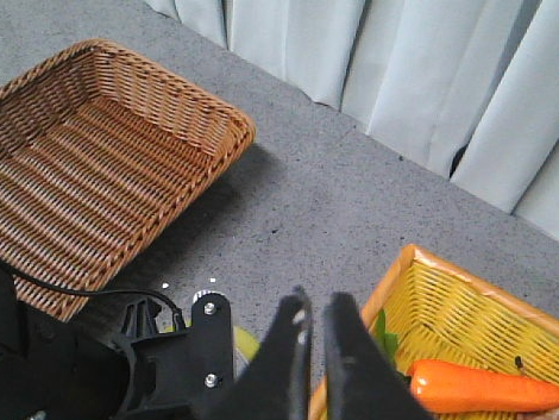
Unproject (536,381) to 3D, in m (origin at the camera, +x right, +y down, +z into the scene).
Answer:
(0.211, 0.140, 0.478)

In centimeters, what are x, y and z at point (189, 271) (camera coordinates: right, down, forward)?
(-8.5, 5.8, 56.4)

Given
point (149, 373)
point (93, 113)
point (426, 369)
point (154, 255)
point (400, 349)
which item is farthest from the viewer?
point (93, 113)

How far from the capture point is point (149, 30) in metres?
0.789

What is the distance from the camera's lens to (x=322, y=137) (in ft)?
2.271

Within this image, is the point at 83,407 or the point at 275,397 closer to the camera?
the point at 275,397

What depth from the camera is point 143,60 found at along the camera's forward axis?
0.640 metres

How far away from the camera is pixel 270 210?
619 millimetres

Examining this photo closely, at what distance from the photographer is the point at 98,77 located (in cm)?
67.2

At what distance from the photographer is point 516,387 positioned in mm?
472

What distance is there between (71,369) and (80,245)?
26.8 centimetres

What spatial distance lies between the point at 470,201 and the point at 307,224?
0.192 meters

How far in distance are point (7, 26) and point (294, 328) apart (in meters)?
0.799

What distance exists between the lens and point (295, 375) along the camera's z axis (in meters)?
0.083

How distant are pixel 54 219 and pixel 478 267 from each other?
0.422 meters

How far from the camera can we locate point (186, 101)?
0.626 metres

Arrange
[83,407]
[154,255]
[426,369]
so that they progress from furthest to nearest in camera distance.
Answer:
[154,255] > [426,369] > [83,407]

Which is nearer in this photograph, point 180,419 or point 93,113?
point 180,419

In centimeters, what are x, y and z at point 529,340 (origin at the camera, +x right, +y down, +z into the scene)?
(21.2, 11.1, 49.1)

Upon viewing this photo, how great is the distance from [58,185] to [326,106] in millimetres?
325

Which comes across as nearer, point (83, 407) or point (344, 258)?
point (83, 407)

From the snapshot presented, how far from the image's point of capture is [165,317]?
0.532 metres

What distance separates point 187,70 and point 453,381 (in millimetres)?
490
